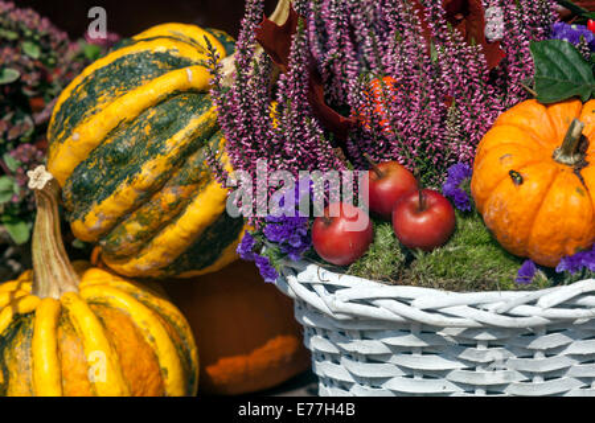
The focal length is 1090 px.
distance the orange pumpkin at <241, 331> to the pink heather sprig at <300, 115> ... 215mm.
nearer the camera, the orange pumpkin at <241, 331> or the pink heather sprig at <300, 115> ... The pink heather sprig.
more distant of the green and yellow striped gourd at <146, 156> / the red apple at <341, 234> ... The green and yellow striped gourd.
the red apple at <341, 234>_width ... 34mm.
